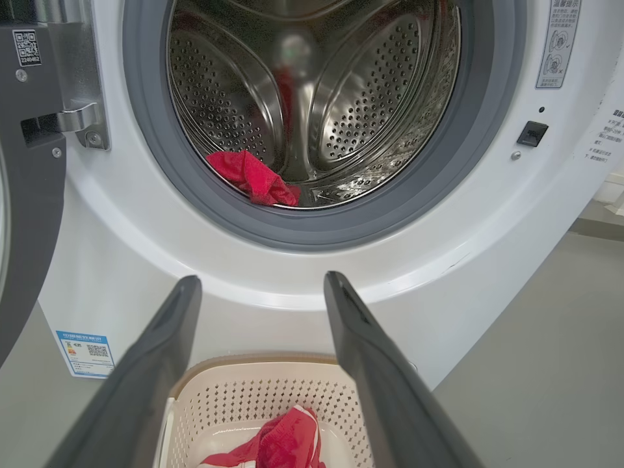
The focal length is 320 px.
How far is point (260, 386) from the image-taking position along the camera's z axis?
43.7 cm

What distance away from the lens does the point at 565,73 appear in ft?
0.897

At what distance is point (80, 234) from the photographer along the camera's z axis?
0.280 metres

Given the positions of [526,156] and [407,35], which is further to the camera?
[407,35]

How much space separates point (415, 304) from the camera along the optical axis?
0.404 meters

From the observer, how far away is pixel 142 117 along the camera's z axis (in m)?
0.241

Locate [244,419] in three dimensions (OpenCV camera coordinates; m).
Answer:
(-0.099, 0.269, 0.455)

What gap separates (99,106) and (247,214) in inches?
6.38

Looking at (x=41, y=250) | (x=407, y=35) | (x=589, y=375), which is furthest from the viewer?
(x=589, y=375)

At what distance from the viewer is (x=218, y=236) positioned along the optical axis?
1.071 feet

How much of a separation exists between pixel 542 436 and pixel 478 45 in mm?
614

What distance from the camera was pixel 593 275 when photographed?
1.035 m

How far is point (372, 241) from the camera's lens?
36.3cm

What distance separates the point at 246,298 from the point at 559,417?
60.6 cm

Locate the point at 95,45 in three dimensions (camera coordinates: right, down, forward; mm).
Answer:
(-157, -138, 206)

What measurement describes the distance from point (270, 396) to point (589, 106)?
0.476 meters

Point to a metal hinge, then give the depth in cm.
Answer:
(77, 120), 21.4 cm
